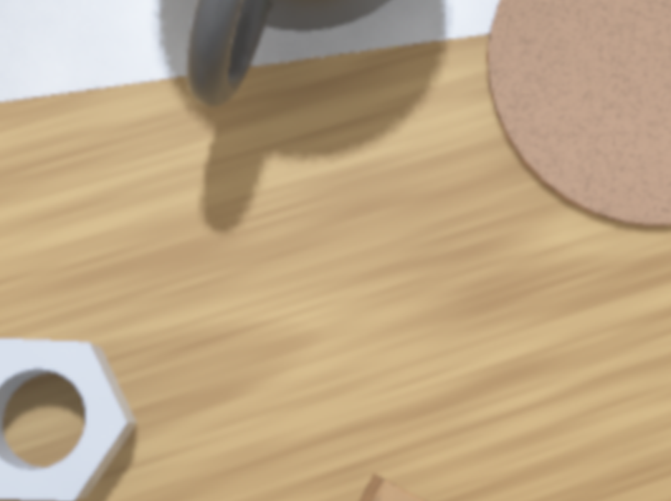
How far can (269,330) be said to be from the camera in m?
0.37

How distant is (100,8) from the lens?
0.38 meters

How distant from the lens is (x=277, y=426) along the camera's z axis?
366 mm

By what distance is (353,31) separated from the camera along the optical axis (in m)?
0.38

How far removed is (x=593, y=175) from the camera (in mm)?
372

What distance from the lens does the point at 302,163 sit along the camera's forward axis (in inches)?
14.77

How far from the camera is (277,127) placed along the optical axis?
37.6 cm

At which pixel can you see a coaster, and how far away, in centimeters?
[649, 67], 37.6 centimeters
